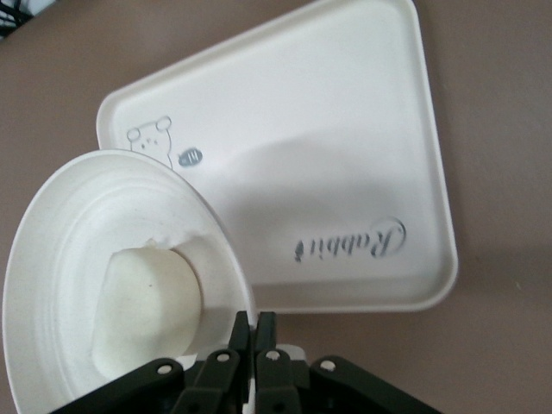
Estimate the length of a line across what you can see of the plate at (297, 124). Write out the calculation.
Physical size ≈ 22.9 cm
Edges: (250, 31), (296, 312)
Size in pixels = √((296 - 250)² + (312 - 31)²) = 285 px
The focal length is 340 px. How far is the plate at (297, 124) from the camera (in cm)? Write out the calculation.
Depth = focal length × physical size / size in pixels = 340 × 22.9 / 285 = 27.3 cm
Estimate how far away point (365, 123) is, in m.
0.235
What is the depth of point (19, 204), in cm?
44.1
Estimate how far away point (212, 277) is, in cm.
17.9
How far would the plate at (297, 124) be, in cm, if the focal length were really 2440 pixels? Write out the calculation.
Depth = focal length × physical size / size in pixels = 2440 × 22.9 / 285 = 196.1 cm
